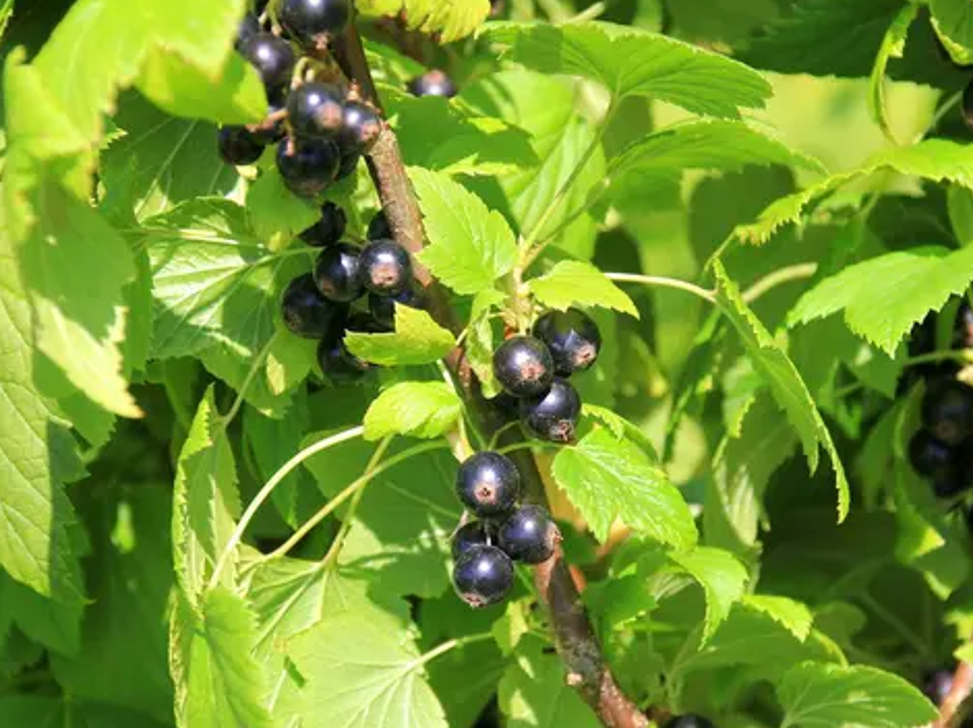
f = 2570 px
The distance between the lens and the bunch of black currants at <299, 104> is four hundred forty-six millimetres.
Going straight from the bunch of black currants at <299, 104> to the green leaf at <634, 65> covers seventy-four millimetres.
